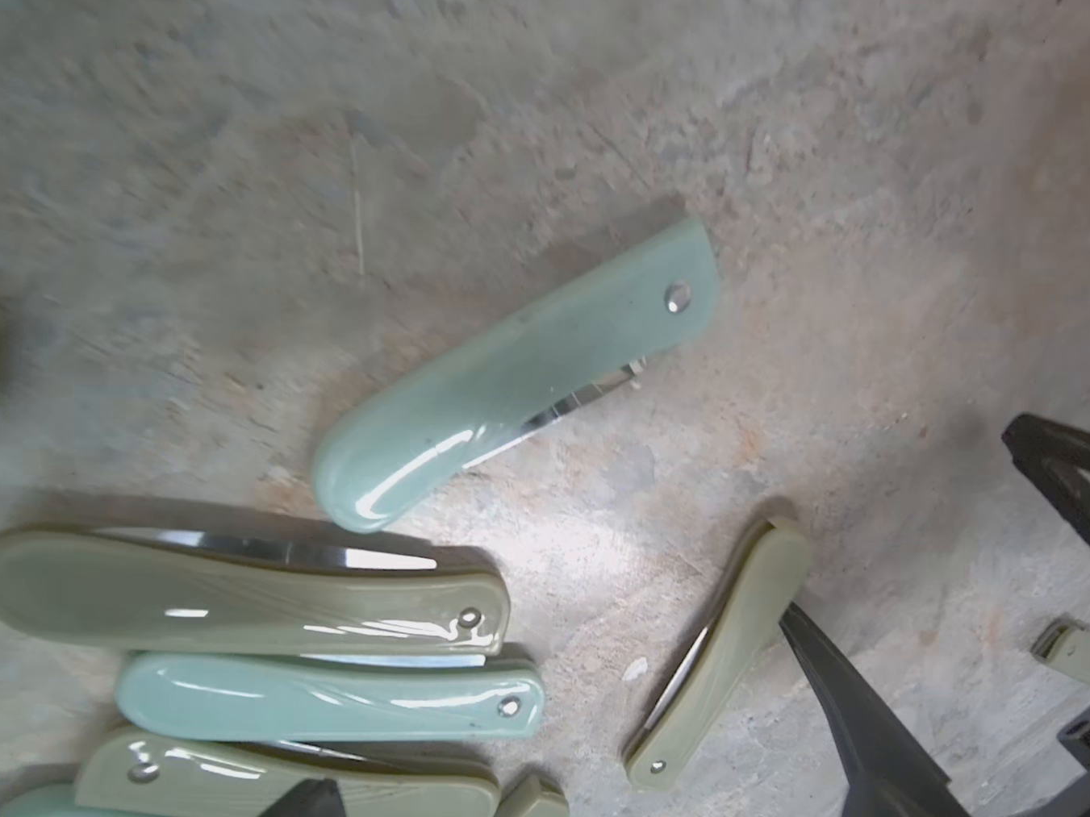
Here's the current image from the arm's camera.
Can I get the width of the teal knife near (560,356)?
about 2.3 cm

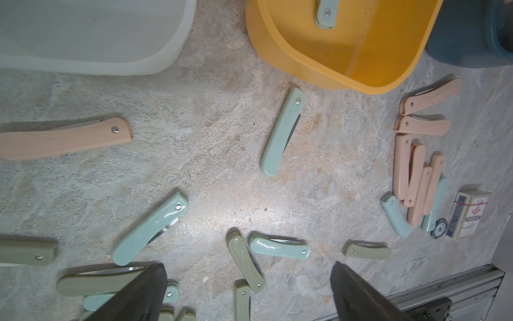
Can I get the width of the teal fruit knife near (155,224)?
about 2.2 cm

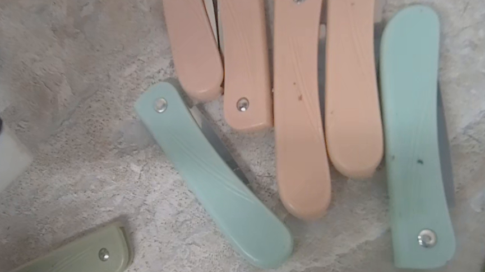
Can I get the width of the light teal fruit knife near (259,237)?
about 2.2 cm

